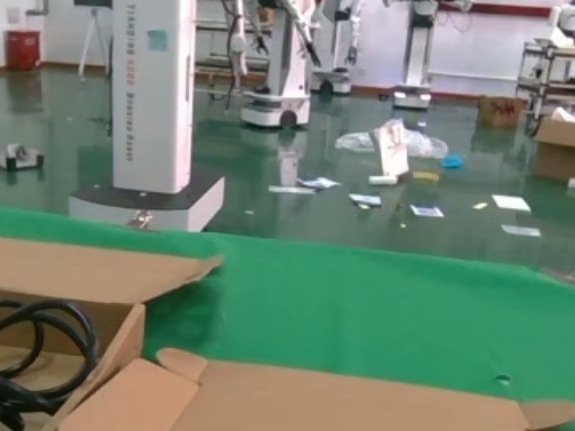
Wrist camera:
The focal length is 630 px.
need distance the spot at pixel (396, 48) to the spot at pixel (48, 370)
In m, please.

6.359 m

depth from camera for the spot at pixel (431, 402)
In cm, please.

46.3 cm

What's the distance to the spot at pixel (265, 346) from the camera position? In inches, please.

21.4 in

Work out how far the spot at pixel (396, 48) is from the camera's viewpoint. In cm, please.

644.4 cm

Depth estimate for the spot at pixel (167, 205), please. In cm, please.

252.5 cm

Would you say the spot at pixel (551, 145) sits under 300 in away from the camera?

Yes

